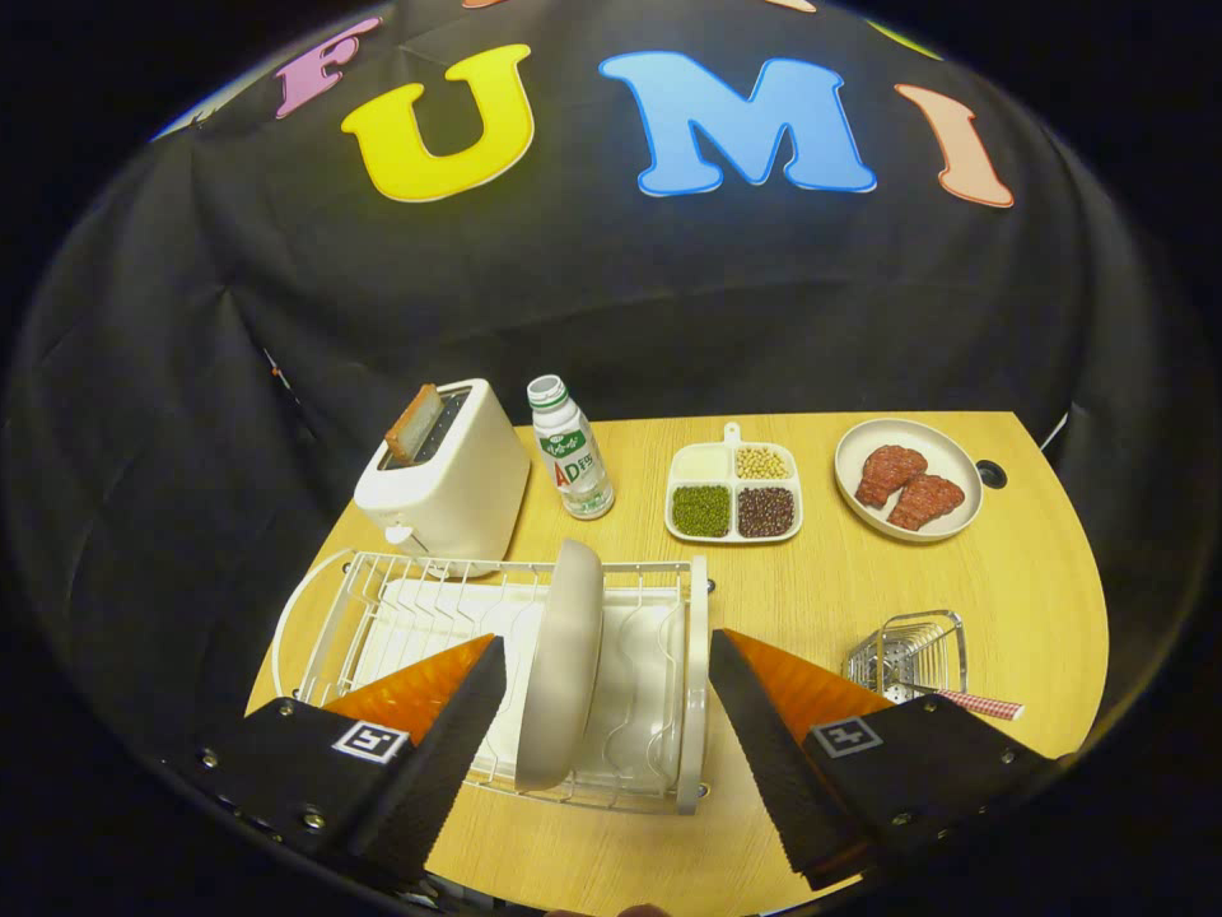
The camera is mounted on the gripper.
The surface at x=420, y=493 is 16cm above the table.
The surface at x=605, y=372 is 7cm above the table.
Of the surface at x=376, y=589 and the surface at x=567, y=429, the surface at x=567, y=429 is higher.
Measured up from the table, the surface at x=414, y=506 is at 15cm.
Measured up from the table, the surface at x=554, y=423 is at 16cm.
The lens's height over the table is 39cm.
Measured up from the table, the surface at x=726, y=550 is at 0cm.
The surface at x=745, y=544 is 0cm above the table.
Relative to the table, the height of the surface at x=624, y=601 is 2cm.
